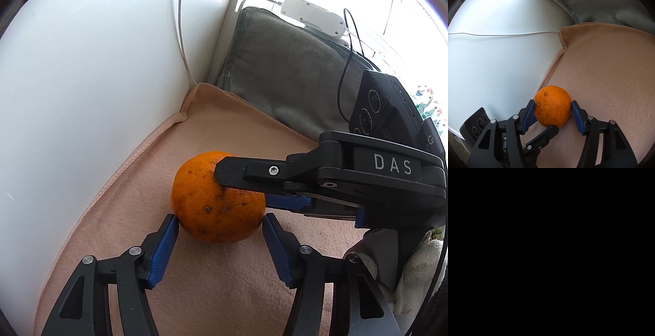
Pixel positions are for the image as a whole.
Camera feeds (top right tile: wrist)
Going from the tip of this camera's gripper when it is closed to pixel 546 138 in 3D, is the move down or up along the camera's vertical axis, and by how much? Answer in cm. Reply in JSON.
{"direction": "down", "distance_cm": 4.1}

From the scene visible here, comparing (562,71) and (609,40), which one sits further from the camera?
(562,71)

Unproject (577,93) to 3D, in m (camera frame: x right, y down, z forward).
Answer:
(0.046, 0.021, 0.138)

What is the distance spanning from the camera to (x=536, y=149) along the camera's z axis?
77mm

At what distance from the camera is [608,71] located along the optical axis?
105mm

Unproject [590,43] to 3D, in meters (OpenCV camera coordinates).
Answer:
(0.085, -0.085, 0.147)

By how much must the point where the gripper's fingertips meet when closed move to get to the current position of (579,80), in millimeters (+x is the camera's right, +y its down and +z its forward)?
(51, -38, 15)

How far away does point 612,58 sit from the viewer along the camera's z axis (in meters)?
0.10

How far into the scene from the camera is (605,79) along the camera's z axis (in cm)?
10.6

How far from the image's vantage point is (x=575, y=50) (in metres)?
0.18

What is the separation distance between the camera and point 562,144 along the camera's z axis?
0.374ft

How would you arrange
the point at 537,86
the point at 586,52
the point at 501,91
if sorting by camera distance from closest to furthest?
the point at 586,52
the point at 501,91
the point at 537,86

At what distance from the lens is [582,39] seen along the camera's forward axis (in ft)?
0.54

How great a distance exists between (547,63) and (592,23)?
0.15 meters

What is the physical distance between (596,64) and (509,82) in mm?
196

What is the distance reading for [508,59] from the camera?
0.518 feet

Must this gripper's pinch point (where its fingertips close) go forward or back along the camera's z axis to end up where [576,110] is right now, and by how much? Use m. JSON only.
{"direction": "back", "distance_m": 0.037}

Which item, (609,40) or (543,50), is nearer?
(609,40)

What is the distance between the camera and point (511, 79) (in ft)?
0.58

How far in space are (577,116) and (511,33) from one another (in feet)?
0.65

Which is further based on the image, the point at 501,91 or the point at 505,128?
the point at 501,91

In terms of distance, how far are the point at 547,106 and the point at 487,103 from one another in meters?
0.18

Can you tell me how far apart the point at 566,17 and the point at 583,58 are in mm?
142

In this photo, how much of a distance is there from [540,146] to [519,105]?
0.526ft

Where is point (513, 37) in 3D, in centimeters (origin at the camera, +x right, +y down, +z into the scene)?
(-8.7, -9.9, 14.3)

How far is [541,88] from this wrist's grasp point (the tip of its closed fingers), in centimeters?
10.1

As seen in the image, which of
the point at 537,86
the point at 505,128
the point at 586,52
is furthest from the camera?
the point at 537,86
